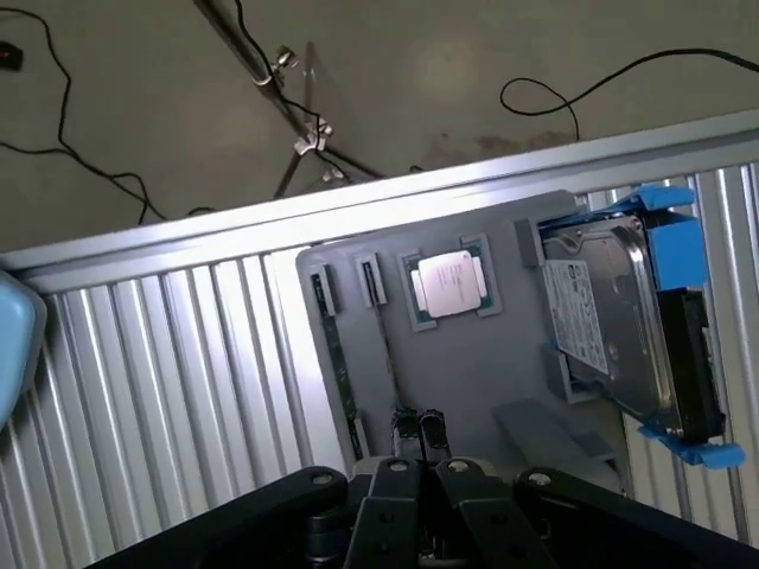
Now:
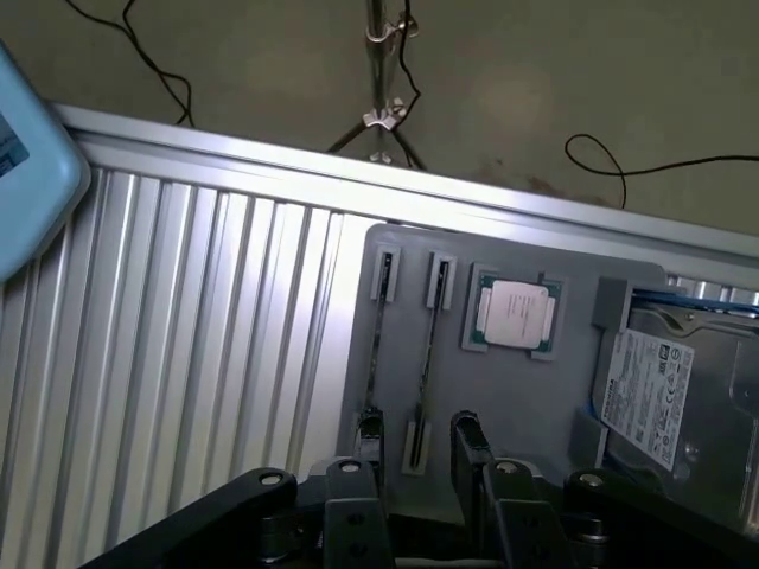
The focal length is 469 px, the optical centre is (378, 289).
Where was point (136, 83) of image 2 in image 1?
[93, 194]
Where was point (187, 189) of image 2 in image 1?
[132, 283]
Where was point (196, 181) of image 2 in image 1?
[136, 274]
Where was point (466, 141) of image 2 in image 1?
[407, 129]
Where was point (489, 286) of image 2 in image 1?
[415, 268]
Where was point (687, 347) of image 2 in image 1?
[582, 262]
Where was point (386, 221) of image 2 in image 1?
[309, 245]
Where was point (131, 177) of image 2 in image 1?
[81, 292]
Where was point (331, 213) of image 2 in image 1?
[261, 257]
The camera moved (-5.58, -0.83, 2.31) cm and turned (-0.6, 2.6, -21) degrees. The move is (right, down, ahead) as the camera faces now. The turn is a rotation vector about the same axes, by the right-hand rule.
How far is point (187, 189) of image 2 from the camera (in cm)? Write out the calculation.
Same point in image 1: (132, 283)
Lens distortion: small
With the camera's turn undone = (132, 283) rotated by (0.6, -2.6, 21) degrees = (124, 184)
Parallax in x = 124 - 187 = -63 px
Pixels from centre = 124 - 378 = -254 px
Depth = (focal length * move right - pixels from centre * move ahead) / parallax = (469 * (-5.58) - (-254) * 2.31) / (-63) = (-2617.02 - (-586.74)) / (-63) = -2030.28 / (-63) = 32.2 cm
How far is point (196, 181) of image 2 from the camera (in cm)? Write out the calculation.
Same point in image 1: (136, 274)
Lens distortion: small
With the camera's turn undone = (136, 274) rotated by (0.6, -2.6, 21) degrees = (132, 177)
Parallax in x = 132 - 196 = -64 px
Pixels from centre = 132 - 378 = -246 px
Depth = (focal length * move right - pixels from centre * move ahead) / parallax = (469 * (-5.58) - (-246) * 2.31) / (-64) = (-2617.02 - (-568.26)) / (-64) = -2048.76 / (-64) = 32.0 cm
